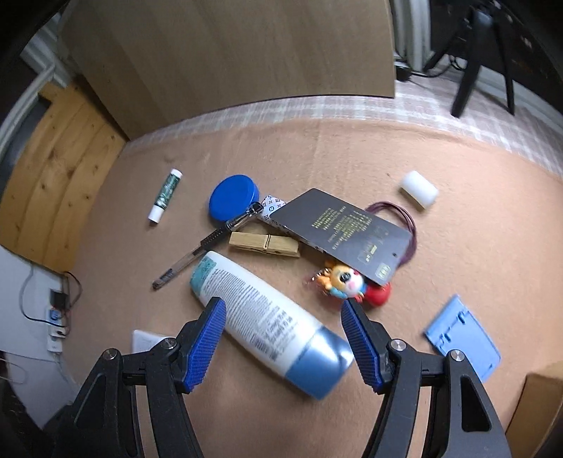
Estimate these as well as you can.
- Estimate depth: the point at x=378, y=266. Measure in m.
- Somewhere near 0.130 m.
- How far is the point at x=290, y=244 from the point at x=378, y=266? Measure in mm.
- 66 mm
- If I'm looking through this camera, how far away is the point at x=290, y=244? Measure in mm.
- Close to 161 mm.
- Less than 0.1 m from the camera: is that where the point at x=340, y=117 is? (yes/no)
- No.
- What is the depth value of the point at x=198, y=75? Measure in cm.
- I'd estimate 22.8 cm.
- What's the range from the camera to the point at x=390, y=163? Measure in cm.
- It's 16.5 cm away.
